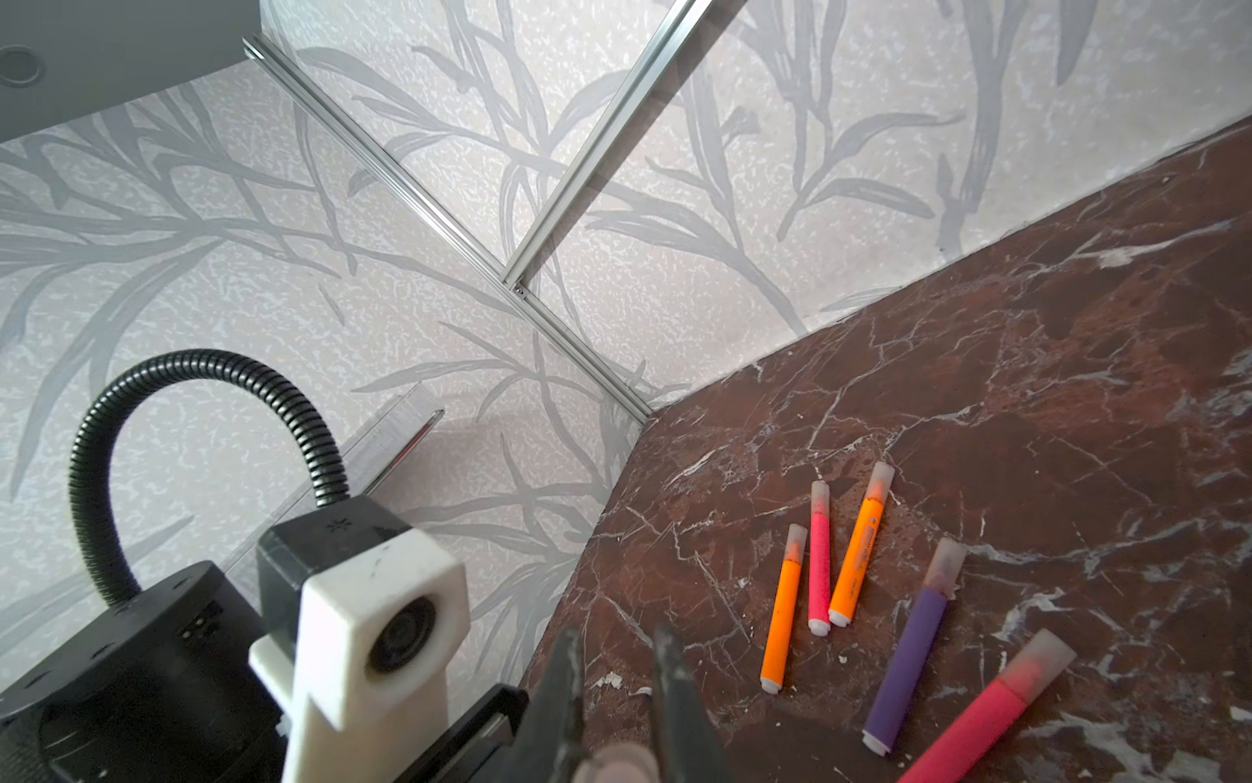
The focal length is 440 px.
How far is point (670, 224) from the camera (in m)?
0.664
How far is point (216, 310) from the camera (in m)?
0.631
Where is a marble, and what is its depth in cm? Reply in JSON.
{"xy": [1045, 382], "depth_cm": 32.7}
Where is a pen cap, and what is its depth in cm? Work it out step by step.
Location: (1045, 656)
Edges: (1013, 691), (1060, 640)
Size in the image = √((1060 − 1013)² + (691 − 640)²) = 69 px
Actual size ≈ 3.5 cm
Distance from the camera = focal length × actual size ÷ size in the image = 440 × 3.5 ÷ 69 = 22.3 cm
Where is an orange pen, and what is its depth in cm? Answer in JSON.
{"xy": [789, 583], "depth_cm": 37.5}
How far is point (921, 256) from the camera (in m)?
0.537
